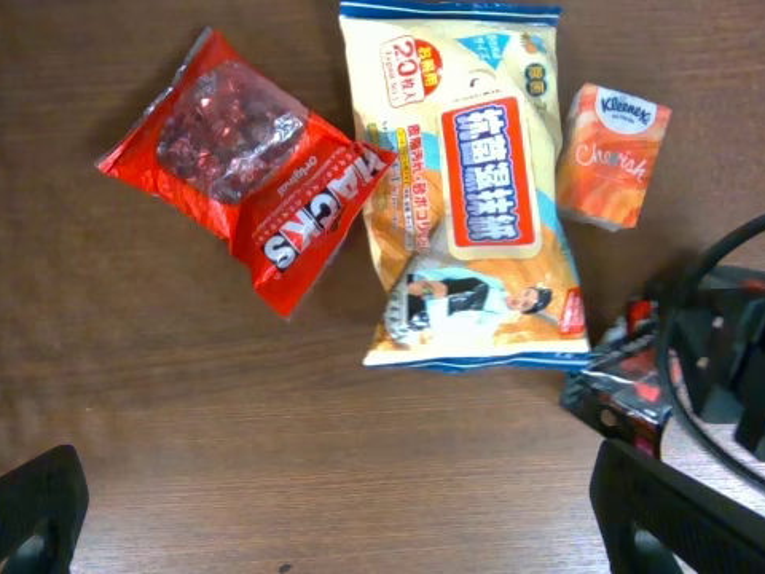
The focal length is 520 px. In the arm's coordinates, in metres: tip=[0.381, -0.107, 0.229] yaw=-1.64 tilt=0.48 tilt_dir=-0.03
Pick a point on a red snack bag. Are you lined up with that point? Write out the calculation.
Red snack bag: at (230, 150)
Spot straight below the gripper: (348, 349)
Gap right in the image ~ -0.069 m
Gap up in the image ~ 0.117 m
Image right, in the arm's axes = (cos(yaw), sin(yaw)) = (cos(-1.64), sin(-1.64)) = (-0.069, -0.998)
Image up, in the arm's axes = (-sin(yaw), cos(yaw)) = (0.998, -0.069)
Move = gap right * image right + gap up * image up = -0.069 * (-0.069, -0.998) + 0.117 * (0.998, -0.069) = (0.122, 0.061) m
New position = tip + move = (0.381, -0.107) + (0.122, 0.061) = (0.503, -0.046) m
Distance to move = sqrt(0.122**2 + 0.061**2) = 0.136 m
Lined up (within 0.02 m)? 0.136 >= 0.02, so no
